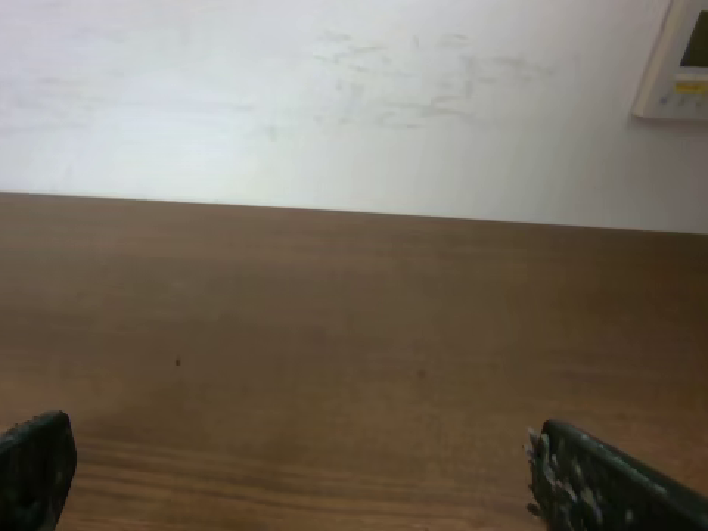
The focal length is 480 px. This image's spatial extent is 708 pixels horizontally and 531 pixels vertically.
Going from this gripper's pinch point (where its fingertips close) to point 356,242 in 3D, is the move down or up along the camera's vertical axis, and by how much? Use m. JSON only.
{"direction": "up", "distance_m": 0.061}

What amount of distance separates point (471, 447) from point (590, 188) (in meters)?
0.433

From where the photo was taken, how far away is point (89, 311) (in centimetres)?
39.5

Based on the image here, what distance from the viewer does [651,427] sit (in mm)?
346

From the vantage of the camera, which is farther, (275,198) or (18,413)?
(275,198)

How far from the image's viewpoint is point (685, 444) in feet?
1.102

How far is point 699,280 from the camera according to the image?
1.769ft

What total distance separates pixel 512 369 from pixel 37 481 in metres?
0.357

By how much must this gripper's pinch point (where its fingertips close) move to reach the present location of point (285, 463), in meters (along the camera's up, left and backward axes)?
(-0.085, 0.033, -0.193)

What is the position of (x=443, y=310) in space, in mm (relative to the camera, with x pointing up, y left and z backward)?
(-41, -80, -447)

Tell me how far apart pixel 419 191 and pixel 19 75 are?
0.507 metres

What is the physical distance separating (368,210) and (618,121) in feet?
1.008

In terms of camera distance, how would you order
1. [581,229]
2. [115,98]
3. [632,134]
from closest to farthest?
[115,98] < [632,134] < [581,229]

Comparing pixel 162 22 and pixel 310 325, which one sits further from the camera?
pixel 162 22

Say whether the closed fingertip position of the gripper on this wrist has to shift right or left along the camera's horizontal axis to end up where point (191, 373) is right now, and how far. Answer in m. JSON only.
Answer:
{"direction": "left", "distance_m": 0.111}

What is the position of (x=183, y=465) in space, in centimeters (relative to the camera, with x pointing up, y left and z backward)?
(-12.0, 10.2, -27.7)

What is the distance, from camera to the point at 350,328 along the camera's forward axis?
41.2 centimetres

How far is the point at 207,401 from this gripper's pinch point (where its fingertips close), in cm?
25.4

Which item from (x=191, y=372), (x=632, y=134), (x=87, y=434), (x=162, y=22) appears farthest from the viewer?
(x=632, y=134)

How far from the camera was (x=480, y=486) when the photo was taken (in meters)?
0.290

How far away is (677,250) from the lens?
0.607 m

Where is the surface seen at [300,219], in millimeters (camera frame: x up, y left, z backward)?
(58, 68, -595)

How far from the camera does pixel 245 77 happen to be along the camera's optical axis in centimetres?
54.6

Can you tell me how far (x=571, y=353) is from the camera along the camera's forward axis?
1.346 feet

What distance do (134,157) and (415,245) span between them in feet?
1.205

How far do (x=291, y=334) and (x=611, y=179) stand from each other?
459 mm

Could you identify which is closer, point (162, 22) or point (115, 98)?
point (162, 22)
